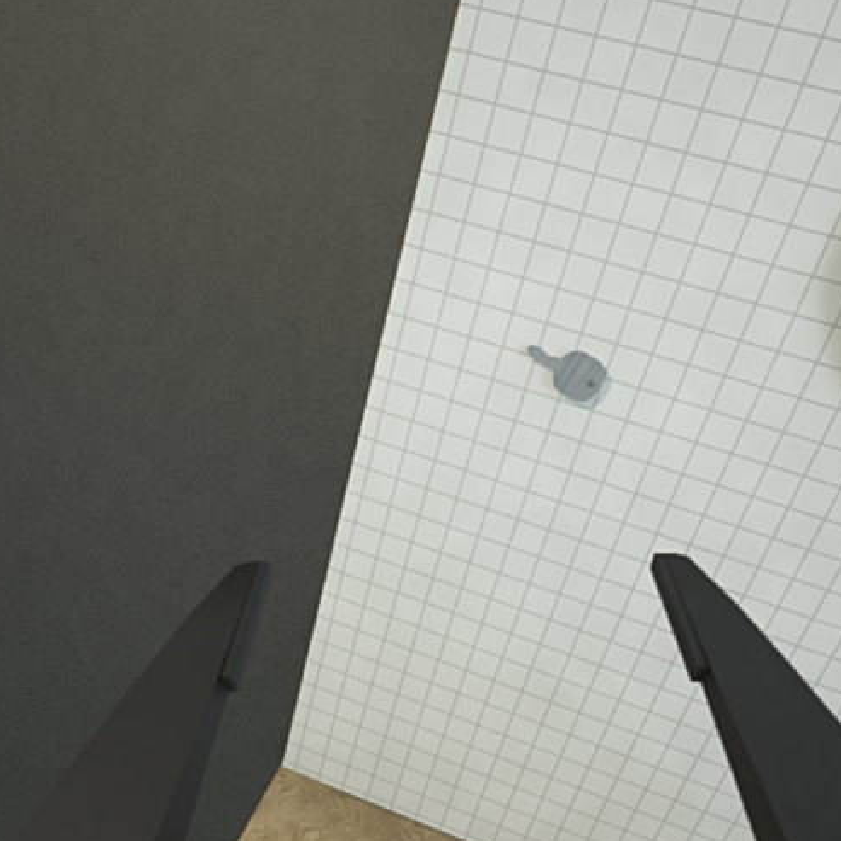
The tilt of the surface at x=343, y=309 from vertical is 90°.
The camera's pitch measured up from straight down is 21°.
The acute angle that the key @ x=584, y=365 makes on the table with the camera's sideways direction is 27°.
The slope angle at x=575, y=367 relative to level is 0°.
